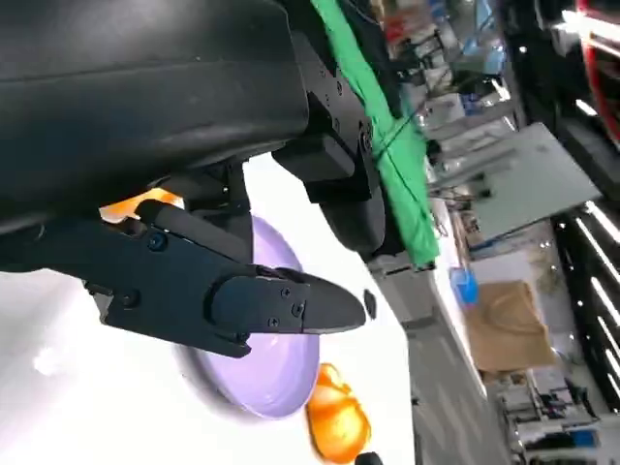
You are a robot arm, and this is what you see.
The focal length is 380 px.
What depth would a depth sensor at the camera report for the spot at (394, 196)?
0.909 m
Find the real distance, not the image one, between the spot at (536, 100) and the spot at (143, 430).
5.532 m
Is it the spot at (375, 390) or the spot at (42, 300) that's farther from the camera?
the spot at (375, 390)
